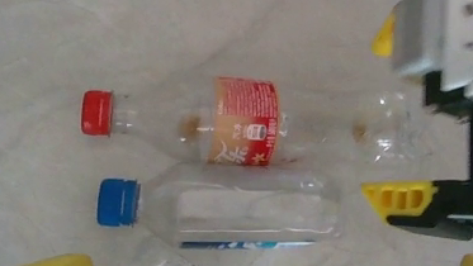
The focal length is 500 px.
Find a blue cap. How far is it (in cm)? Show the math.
Position in the image: (118, 198)
Edges: (116, 225), (119, 178)
Apparent size = sqrt((119 - 116)**2 + (225 - 178)**2) = 47 px
True size ~ 2.9 cm
Depth = focal length * true size / apparent size = 500 * 2.9 / 47 = 30.9 cm
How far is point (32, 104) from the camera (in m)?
0.351
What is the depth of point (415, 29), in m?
0.230
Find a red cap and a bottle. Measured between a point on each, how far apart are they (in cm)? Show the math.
Red cap: pixel (95, 122), depth ~ 32.0 cm
Bottle: pixel (197, 205), depth ~ 31.6 cm
Offset in the image plane ~ 8.5 cm
Depth offset = 32.0 - 31.6 = 0.4 cm
Total distance = sqrt(offset in the image plane**2 + depth offset**2) = sqrt(8.5**2 + 0.4**2) = 8.5 cm
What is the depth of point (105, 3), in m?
0.385
